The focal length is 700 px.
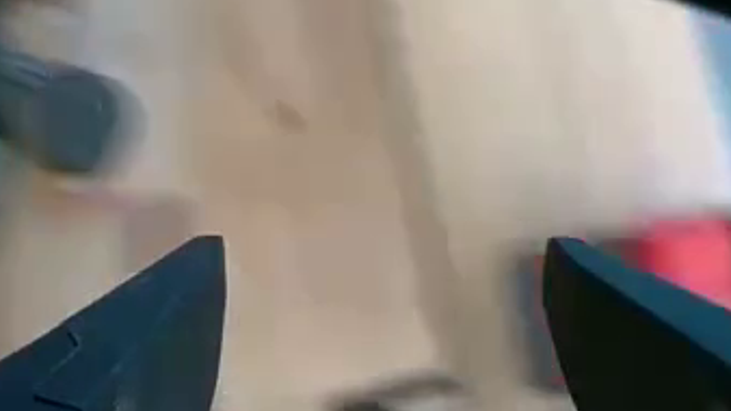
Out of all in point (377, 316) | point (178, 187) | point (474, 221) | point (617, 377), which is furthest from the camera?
point (377, 316)

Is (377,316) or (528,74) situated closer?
(528,74)

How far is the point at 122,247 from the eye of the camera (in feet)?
1.281

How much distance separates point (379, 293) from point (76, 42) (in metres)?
0.240

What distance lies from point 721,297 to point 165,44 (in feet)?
1.057

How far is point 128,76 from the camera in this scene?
0.405m

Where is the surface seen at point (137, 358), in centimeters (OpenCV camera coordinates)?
(-2.3, 1.5, 6.9)

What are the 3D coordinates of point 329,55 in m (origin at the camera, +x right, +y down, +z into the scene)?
(-0.024, -0.101, 0.464)

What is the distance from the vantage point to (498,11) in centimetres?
34.0

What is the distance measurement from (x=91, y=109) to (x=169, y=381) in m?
0.236

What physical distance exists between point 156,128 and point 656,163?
0.277 m

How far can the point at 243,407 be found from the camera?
0.406 meters

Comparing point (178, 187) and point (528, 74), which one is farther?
point (178, 187)

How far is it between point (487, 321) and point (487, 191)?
5.7 centimetres

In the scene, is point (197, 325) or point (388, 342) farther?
point (388, 342)

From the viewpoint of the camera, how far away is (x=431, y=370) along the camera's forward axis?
0.460 metres

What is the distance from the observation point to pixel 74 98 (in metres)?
0.286

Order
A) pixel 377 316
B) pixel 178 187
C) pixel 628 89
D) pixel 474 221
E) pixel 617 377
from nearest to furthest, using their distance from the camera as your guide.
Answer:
pixel 617 377
pixel 474 221
pixel 628 89
pixel 178 187
pixel 377 316

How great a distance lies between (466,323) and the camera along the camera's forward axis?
0.307 m

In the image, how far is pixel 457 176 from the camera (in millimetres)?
316

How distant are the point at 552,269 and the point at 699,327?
30 millimetres

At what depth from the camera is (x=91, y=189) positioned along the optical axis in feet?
1.270

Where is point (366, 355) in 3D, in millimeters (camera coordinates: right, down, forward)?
(0, 92, 443)
